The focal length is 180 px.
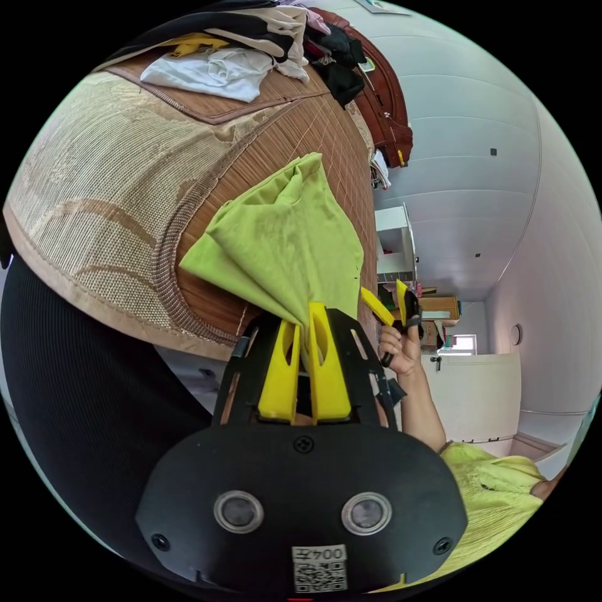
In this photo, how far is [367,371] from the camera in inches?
2.98

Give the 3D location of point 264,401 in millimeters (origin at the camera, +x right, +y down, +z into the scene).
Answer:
(-15, 37, 63)

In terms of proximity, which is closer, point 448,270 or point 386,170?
point 386,170

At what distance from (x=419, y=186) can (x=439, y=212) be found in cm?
61.1

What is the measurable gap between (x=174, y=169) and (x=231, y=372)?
5.84 inches

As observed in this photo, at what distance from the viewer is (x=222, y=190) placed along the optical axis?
0.458ft

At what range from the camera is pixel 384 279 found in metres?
2.910

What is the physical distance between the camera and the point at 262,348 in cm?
8.6

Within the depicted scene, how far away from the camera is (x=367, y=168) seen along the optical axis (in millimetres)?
1090

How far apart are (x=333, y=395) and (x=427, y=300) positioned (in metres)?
4.959

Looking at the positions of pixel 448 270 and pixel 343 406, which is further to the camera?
pixel 448 270

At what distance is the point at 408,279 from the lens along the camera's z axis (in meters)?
2.662

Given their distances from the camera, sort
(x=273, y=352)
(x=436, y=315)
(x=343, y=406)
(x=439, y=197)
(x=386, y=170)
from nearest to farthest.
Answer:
(x=343, y=406)
(x=273, y=352)
(x=386, y=170)
(x=439, y=197)
(x=436, y=315)

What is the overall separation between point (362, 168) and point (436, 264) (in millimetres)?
3426

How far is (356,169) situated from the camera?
75.4cm

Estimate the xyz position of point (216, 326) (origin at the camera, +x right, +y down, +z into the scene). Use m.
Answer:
(-0.068, 0.016, 0.131)

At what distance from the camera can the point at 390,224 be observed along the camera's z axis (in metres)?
1.862

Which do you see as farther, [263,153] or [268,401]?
[263,153]

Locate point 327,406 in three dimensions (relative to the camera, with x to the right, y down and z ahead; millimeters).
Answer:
(10, 39, 63)

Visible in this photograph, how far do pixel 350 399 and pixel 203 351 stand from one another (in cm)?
11.5

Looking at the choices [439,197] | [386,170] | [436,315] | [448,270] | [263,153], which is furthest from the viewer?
[436,315]

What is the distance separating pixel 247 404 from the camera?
0.061 m

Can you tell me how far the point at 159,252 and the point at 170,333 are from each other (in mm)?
55
